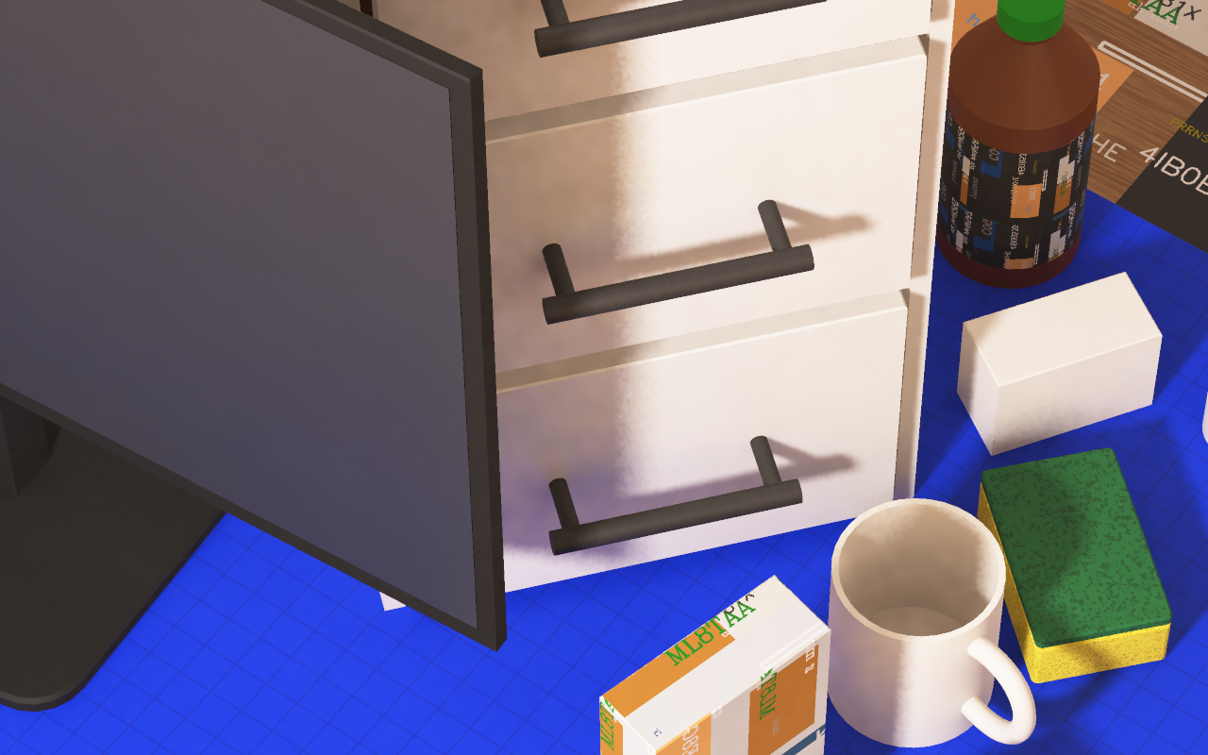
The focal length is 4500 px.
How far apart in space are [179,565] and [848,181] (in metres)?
0.384

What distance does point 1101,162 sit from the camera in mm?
3112

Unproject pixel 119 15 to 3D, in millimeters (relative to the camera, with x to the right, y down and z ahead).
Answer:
(-181, -135, 1680)

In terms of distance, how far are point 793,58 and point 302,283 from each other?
211mm

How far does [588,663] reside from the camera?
78.65 inches

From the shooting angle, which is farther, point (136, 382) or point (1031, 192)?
point (1031, 192)

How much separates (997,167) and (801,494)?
0.678ft

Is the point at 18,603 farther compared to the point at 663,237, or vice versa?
the point at 18,603

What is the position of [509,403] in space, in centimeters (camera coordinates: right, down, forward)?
(-4.0, 1.1, 189.6)

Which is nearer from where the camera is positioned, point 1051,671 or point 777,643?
point 777,643

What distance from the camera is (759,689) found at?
5.882ft

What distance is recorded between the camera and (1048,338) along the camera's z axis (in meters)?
2.037

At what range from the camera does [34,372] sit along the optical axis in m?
1.924

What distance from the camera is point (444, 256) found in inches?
65.96

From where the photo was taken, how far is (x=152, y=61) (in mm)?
1691

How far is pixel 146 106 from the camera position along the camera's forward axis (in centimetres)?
171.6

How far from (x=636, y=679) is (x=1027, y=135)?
380 mm

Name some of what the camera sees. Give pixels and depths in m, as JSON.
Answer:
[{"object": "mug", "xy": [921, 595], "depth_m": 2.002}, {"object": "bottle", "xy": [1016, 145], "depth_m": 2.039}]
